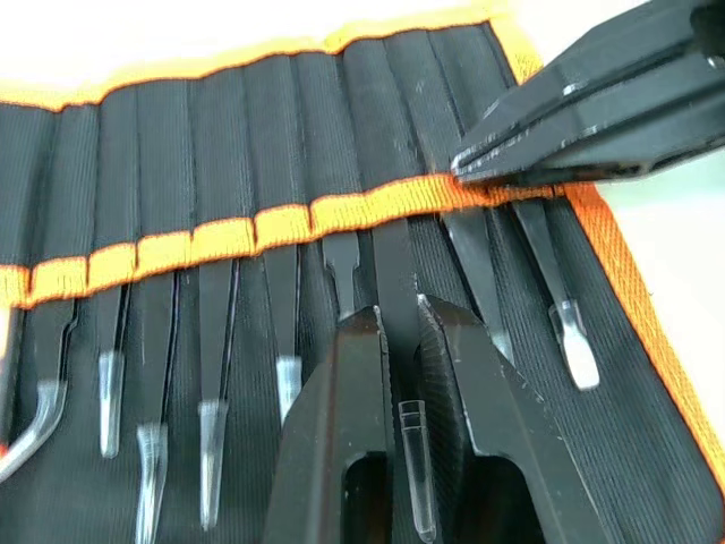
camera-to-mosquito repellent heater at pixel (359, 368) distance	mosquito repellent heater not found
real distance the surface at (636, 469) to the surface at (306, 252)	3.4 inches
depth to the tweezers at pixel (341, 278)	4.3 inches
